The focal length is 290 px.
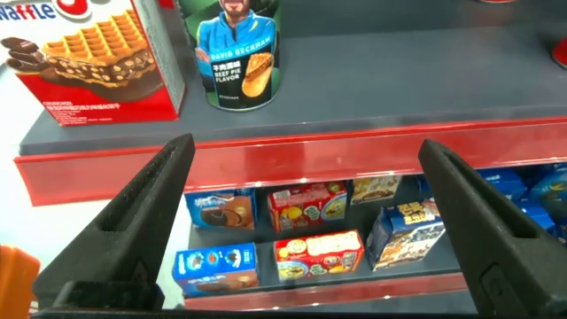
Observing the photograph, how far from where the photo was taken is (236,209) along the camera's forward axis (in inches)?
21.69

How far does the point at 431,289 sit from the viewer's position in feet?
1.768

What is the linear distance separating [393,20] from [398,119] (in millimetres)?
159

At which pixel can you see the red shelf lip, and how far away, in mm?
(354, 143), 226 mm

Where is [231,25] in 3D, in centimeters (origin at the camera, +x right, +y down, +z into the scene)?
(-3.3, -9.1, 19.0)

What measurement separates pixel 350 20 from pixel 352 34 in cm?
2.3

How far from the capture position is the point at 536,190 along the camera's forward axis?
578mm

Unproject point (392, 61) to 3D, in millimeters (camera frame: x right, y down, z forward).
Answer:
(105, -98, 277)

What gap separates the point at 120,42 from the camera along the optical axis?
0.181 meters

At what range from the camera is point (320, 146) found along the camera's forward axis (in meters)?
0.225

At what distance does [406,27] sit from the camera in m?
0.313

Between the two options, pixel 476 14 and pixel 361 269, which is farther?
pixel 361 269

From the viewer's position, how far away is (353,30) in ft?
1.011

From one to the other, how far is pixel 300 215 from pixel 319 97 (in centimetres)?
35.0

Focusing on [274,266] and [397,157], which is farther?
[274,266]

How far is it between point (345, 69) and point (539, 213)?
453 millimetres

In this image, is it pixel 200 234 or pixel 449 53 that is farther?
pixel 200 234

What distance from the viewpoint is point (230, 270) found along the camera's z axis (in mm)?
459
